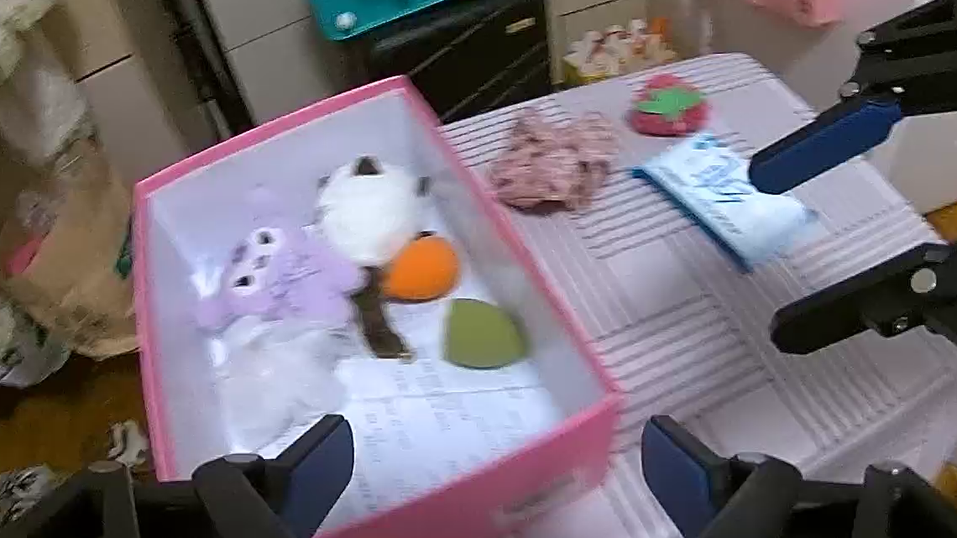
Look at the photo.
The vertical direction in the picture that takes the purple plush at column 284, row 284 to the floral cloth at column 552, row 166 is up.
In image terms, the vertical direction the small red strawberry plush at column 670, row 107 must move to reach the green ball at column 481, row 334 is down.
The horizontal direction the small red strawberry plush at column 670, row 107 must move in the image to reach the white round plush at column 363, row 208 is left.
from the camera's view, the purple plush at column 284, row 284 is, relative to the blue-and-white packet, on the left.
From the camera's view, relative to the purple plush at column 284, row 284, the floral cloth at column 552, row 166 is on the right.
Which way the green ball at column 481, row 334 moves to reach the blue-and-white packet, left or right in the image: right.
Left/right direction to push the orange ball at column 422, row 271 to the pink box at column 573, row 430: right.
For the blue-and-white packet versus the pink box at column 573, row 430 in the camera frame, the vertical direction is up.
